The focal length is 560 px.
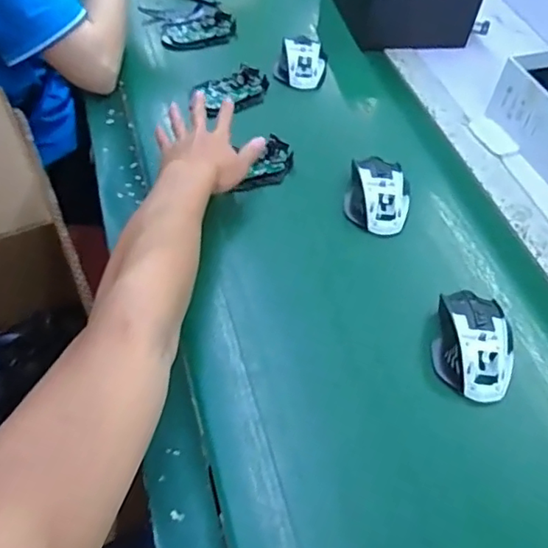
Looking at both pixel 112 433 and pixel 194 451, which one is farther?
pixel 194 451

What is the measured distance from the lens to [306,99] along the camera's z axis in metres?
0.790

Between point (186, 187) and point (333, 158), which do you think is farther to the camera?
point (333, 158)

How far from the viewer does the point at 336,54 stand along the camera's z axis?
0.857 meters

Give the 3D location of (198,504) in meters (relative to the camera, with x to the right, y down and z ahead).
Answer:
(-0.060, 0.183, 0.438)

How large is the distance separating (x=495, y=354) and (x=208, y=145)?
1.189 feet

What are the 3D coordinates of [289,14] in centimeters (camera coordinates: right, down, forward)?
(2.5, -41.4, 91.1)

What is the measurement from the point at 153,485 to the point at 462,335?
30.4 centimetres

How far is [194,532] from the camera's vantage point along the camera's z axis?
42.3cm

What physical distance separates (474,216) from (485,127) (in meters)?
0.188

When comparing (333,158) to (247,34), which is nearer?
(333,158)

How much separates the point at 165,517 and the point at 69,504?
177mm

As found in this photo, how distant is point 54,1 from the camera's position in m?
0.678

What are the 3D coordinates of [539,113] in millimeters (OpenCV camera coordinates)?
(335, -202, 714)

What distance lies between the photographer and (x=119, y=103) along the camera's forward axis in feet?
2.474

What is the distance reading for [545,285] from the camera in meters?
0.608

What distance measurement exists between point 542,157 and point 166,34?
22.43 inches

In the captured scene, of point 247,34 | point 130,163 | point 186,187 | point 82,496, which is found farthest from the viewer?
point 247,34

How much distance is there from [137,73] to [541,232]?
0.582m

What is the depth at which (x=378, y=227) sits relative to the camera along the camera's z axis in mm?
629

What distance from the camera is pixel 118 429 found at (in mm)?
313

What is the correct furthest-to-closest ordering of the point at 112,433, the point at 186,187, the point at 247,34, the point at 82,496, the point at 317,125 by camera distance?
the point at 247,34, the point at 317,125, the point at 186,187, the point at 112,433, the point at 82,496

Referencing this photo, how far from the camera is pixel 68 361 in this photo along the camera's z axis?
332 millimetres
